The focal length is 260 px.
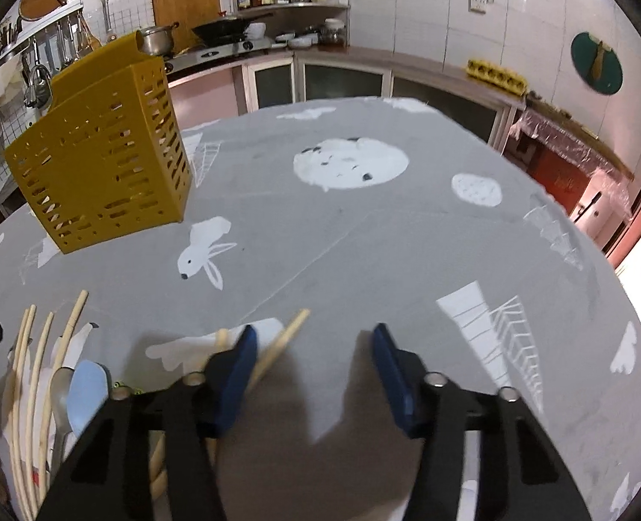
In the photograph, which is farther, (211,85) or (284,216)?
(211,85)

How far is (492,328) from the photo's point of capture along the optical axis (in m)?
0.13

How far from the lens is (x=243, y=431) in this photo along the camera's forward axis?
0.10 meters

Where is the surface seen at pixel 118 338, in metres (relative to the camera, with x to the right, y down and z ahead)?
(-0.125, 0.049, 0.123)

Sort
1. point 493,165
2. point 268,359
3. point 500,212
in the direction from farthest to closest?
point 493,165 → point 500,212 → point 268,359

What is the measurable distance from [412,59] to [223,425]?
1449mm

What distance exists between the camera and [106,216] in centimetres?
16.3

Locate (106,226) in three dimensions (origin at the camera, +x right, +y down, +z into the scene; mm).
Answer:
(-183, -29, 169)

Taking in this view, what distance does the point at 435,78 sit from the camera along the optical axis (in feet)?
2.48

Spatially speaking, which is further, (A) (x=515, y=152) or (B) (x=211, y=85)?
(A) (x=515, y=152)

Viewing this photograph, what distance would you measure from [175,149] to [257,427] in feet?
0.70

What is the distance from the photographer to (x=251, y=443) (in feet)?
0.31

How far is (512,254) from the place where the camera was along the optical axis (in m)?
0.17

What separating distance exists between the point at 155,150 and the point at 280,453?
19.5 centimetres

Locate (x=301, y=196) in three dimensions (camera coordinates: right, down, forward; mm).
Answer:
(-15, -50, 202)

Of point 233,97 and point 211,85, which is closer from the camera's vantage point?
point 211,85

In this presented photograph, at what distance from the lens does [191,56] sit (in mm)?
753

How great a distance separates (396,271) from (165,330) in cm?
14.3

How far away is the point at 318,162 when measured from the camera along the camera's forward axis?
0.23m

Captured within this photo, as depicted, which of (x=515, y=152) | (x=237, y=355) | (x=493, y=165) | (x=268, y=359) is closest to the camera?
(x=237, y=355)

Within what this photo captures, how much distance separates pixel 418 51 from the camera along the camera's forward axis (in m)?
1.12

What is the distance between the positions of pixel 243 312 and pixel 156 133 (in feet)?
0.46

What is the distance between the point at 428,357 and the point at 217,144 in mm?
289
